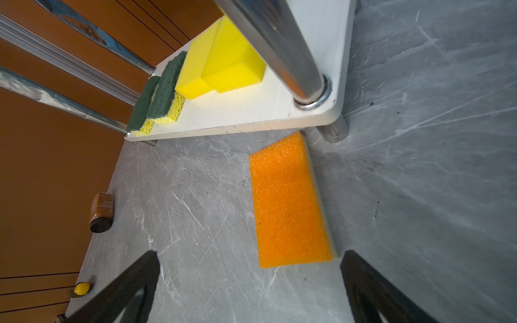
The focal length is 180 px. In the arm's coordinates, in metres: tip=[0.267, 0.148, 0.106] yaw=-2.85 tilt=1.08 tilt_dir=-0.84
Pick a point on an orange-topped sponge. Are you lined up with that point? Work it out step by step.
Orange-topped sponge: pixel (293, 233)
Going straight down, the gripper lands at: (308, 256)
Gap right in the image ≈ -0.012 m
Gap up in the image ≈ 0.017 m
Image right, in the arm's axes = (cos(yaw), sin(yaw)) = (cos(-2.85), sin(-2.85)) = (-0.958, -0.287)
Image up, in the arm's axes = (-sin(yaw), cos(yaw)) = (0.287, -0.958)
Move = gap right · image right + gap up · image up = -0.012 · (-0.958, -0.287) + 0.017 · (0.287, -0.958) = (0.016, -0.013) m
New position = tip + move = (0.267, 0.148) + (0.016, -0.013) = (0.283, 0.135) m
Distance to move = √(0.016² + (-0.013)²) = 0.021 m
Lined up (within 0.02 m)? 0.021 ≥ 0.02, so no
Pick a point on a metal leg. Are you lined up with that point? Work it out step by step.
Metal leg: pixel (334, 131)
Going straight down, the gripper lands at: (308, 256)
Gap right in the image ≈ 0.040 m
Gap up in the image ≈ 0.096 m
Image right, in the arm's axes = (cos(yaw), sin(yaw)) = (cos(-2.85), sin(-2.85)) = (-0.958, -0.287)
Image up, in the arm's axes = (-sin(yaw), cos(yaw)) = (0.287, -0.958)
Move = gap right · image right + gap up · image up = 0.040 · (-0.958, -0.287) + 0.096 · (0.287, -0.958) = (-0.011, -0.103) m
New position = tip + move = (0.267, 0.148) + (-0.011, -0.103) = (0.256, 0.045) m
Distance to move = √((-0.011)² + (-0.103)²) = 0.104 m
Lined up (within 0.02 m)? 0.104 ≥ 0.02, so no
